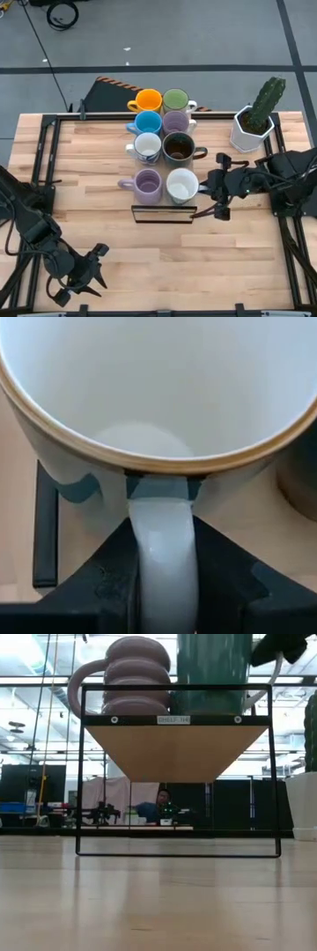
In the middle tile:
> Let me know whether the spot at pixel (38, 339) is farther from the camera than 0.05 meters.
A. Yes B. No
A. Yes
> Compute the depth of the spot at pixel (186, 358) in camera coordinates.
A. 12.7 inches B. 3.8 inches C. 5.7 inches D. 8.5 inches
C. 5.7 inches
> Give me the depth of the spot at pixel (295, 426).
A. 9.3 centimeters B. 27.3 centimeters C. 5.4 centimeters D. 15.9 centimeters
A. 9.3 centimeters
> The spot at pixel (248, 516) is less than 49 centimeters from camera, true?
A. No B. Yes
B. Yes
